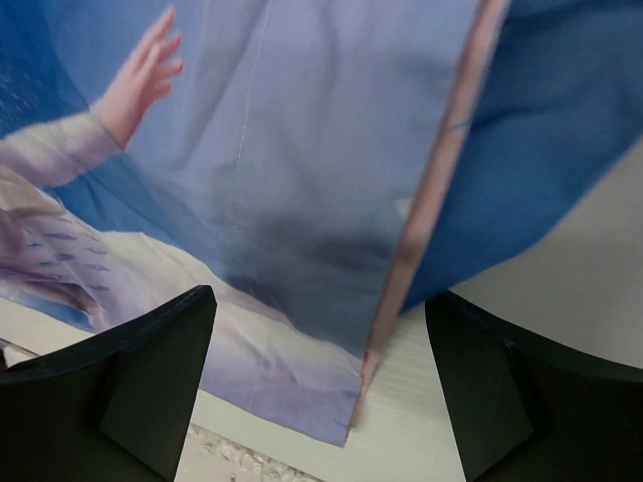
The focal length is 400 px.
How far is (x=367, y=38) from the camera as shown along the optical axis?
11.7 centimetres

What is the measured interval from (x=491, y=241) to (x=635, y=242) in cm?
4.1

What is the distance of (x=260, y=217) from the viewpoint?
154 mm

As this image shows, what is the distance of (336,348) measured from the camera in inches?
7.00

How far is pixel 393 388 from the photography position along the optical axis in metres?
0.176

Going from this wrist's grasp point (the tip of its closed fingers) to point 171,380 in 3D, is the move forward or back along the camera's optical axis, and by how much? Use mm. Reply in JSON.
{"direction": "back", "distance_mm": 40}

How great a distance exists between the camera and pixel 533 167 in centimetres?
12.0

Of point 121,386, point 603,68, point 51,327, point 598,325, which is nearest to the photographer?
point 121,386

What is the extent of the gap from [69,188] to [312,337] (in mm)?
134

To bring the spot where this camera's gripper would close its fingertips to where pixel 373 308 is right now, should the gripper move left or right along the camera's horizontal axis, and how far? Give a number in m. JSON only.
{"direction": "right", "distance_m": 0.022}

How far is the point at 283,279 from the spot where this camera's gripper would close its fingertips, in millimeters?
22

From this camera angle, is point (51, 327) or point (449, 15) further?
point (51, 327)

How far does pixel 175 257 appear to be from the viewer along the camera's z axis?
0.187 meters

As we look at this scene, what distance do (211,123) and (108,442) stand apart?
0.358 ft

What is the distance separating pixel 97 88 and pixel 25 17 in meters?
0.038

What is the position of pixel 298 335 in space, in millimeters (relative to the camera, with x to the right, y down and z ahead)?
(-9, 45, 185)

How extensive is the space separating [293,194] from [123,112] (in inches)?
3.18

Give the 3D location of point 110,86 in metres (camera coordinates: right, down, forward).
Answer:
(-0.084, -0.061, 0.158)

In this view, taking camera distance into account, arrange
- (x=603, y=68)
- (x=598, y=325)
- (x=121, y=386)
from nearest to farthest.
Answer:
(x=121, y=386) → (x=603, y=68) → (x=598, y=325)

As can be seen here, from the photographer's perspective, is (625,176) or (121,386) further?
(625,176)

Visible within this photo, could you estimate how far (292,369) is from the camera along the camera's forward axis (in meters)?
0.193

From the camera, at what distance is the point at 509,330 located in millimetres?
96

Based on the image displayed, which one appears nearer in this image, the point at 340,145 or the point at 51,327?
the point at 340,145

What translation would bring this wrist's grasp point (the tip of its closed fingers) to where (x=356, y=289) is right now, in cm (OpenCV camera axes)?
(1.5, -0.1, 0.7)

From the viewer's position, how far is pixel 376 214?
13.8 cm

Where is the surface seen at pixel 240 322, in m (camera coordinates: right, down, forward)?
(-0.038, 0.041, 0.193)

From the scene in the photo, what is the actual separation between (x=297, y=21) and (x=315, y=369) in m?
0.144
